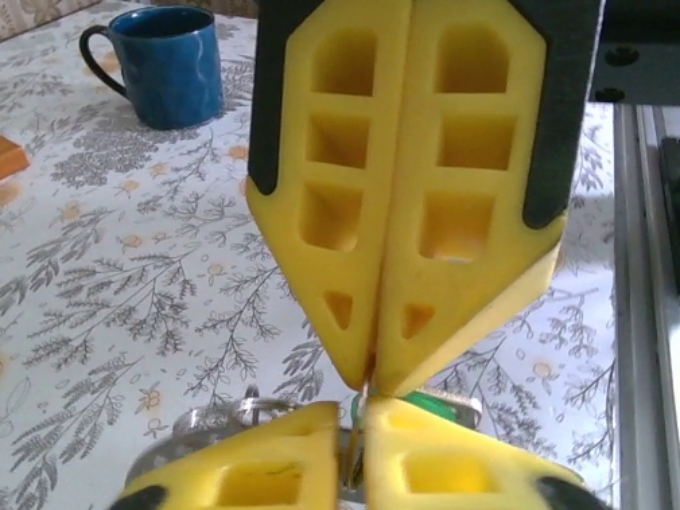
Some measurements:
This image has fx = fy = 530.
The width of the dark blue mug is 11.6 cm.
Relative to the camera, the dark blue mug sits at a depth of 43.0 cm.
